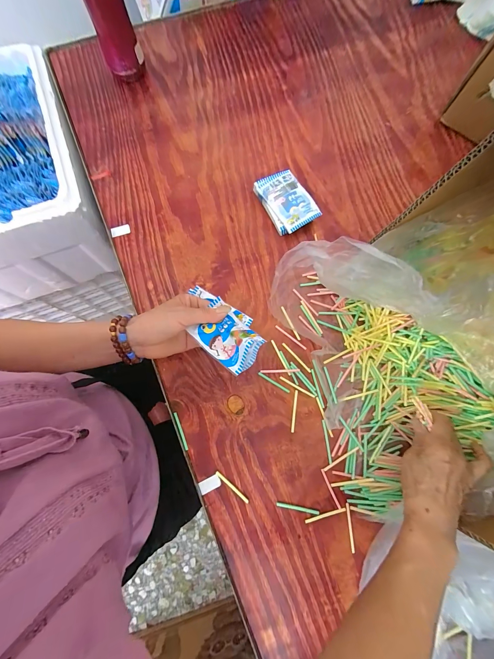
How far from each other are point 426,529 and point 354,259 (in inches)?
11.95

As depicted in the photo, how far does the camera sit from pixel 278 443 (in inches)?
15.61

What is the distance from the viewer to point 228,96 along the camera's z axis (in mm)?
512

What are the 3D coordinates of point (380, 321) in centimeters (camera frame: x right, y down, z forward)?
(20.8, -1.2, 40.9)

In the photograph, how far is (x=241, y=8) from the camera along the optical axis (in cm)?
55.7

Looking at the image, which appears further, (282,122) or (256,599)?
(282,122)

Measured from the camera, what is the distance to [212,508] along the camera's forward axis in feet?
1.240

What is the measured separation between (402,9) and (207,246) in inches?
27.63

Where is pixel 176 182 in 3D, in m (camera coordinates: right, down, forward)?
(-0.129, -0.270, 0.484)

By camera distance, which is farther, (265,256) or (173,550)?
(173,550)

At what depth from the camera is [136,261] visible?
1.492ft

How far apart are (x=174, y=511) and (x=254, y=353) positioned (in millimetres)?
370

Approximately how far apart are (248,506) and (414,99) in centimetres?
79.7

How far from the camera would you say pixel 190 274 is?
0.448 meters

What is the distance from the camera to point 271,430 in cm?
40.0

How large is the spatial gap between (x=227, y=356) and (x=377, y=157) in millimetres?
492

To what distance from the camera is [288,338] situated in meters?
0.426

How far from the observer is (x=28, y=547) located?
6.78 inches

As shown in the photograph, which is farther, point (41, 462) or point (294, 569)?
point (294, 569)

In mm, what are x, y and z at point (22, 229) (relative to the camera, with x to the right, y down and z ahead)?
(-377, -168, 442)

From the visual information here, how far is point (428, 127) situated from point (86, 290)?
36.33 inches

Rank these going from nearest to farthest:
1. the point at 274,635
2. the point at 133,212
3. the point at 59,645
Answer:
the point at 59,645
the point at 274,635
the point at 133,212

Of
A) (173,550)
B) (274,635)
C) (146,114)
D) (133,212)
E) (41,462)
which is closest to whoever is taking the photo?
(41,462)
